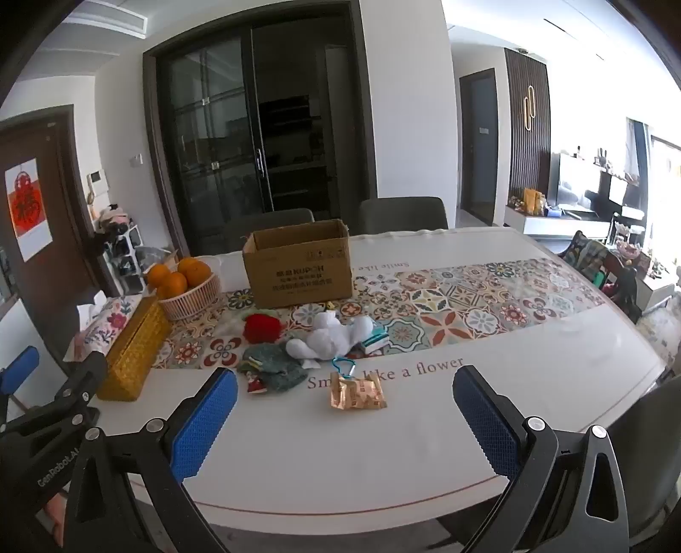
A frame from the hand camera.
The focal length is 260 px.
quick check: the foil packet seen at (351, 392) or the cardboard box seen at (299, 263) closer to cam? the foil packet
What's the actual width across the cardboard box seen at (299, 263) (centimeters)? about 22.7 centimeters
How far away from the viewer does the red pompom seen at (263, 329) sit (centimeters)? about 48.6 centimeters
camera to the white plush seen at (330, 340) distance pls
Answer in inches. about 17.4 inches
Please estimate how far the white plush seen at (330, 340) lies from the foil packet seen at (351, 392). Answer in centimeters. about 10.3 centimeters
